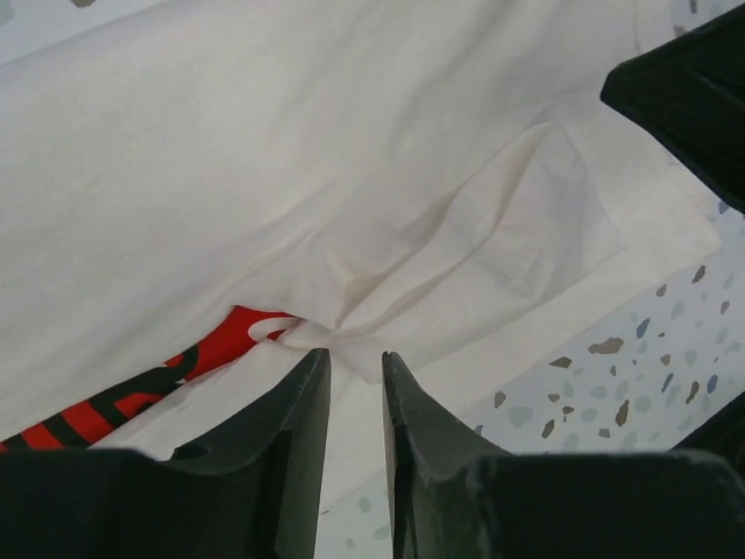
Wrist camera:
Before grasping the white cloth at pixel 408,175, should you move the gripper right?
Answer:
Yes
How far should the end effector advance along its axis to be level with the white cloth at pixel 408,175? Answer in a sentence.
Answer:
Projected onto the approach axis, the distance from the fingertips to the white cloth at pixel 408,175 comes to 4.5 in.
